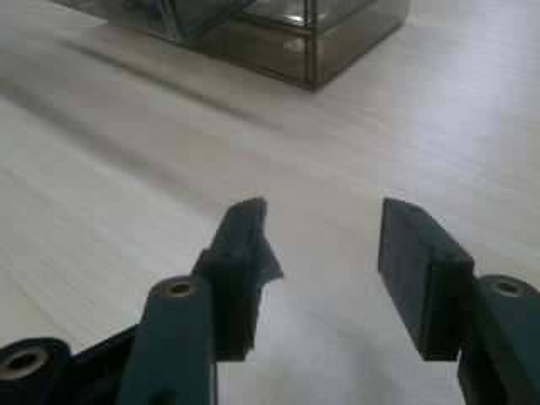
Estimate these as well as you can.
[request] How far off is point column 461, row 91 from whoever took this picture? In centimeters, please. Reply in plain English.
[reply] The camera sees point column 461, row 91 at a depth of 22.7 cm.
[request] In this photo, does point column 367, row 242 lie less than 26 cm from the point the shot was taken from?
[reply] yes
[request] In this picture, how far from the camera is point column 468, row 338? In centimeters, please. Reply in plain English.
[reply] In camera coordinates, point column 468, row 338 has a depth of 6.9 cm.
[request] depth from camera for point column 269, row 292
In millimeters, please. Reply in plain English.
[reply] Along the camera's viewing axis, point column 269, row 292 is 149 mm out.
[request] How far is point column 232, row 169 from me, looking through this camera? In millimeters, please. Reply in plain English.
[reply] The distance between the lens and point column 232, row 169 is 199 mm.
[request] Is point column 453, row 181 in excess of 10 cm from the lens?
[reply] yes
